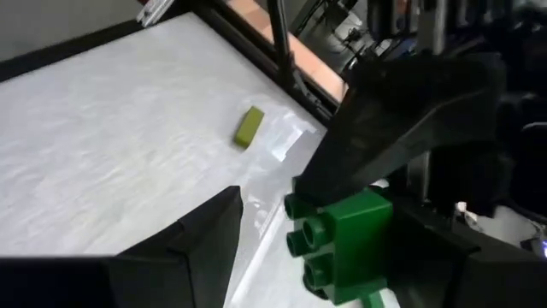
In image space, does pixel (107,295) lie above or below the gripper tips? below
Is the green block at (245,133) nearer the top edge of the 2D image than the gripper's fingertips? yes
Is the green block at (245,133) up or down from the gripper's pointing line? down
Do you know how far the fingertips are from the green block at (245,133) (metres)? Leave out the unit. 0.305
